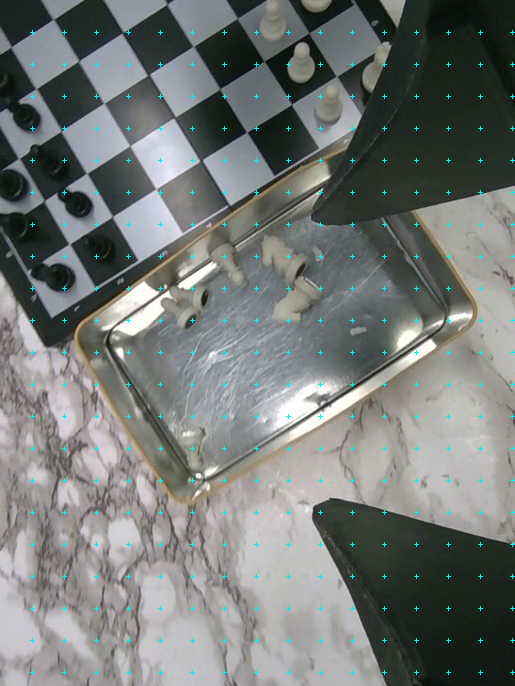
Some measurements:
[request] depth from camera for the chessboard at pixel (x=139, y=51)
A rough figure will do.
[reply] 28 centimeters
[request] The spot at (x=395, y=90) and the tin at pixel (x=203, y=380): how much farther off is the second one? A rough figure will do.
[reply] 21 centimeters
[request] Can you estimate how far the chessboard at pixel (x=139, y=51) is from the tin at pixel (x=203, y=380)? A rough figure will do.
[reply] 21 centimeters
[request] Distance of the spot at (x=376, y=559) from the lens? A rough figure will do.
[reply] 11 centimeters
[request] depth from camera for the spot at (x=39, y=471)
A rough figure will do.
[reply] 30 centimeters
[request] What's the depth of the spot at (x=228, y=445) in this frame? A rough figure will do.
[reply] 29 centimeters
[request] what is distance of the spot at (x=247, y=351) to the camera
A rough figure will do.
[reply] 29 centimeters
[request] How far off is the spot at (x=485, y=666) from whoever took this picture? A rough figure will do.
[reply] 7 centimeters
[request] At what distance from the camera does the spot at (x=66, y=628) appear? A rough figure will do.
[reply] 30 centimeters
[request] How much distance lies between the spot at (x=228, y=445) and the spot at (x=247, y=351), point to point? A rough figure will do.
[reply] 6 centimeters
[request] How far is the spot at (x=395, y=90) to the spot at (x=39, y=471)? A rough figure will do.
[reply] 30 centimeters
